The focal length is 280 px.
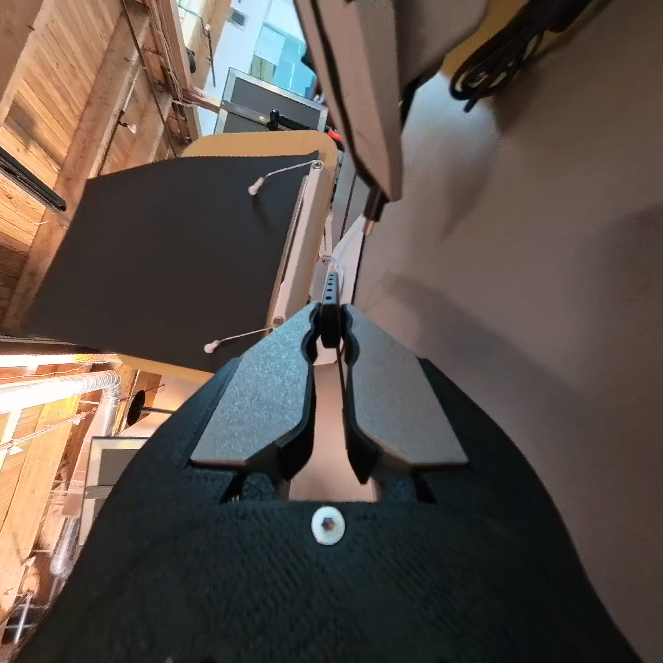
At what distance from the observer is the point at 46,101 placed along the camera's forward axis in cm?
296.2

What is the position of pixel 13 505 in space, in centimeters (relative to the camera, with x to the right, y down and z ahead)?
(-426.5, 233.1, 373.6)

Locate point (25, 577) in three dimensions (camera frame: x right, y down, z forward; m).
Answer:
(-4.563, 3.673, 4.147)

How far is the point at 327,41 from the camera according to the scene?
12.0cm

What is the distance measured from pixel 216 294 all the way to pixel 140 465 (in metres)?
0.29

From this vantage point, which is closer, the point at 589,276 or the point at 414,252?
the point at 589,276

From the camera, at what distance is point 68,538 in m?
4.21

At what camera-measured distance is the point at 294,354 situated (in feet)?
0.32

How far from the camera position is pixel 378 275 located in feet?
1.00

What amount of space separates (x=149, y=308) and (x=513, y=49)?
0.40 meters

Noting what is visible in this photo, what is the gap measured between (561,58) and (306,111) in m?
0.92

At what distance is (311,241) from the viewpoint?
31.0 centimetres

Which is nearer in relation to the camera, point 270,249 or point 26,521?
point 270,249

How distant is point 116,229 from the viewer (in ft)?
1.35

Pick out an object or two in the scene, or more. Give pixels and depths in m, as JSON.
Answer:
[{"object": "slim grey hub", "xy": [330, 287], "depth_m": 0.150}, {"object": "plug", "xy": [373, 204], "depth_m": 0.136}]

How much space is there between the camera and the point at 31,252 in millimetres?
3227

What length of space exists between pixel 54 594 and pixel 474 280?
7.37 meters

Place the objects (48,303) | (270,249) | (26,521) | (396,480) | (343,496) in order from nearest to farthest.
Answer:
(396,480), (343,496), (270,249), (48,303), (26,521)
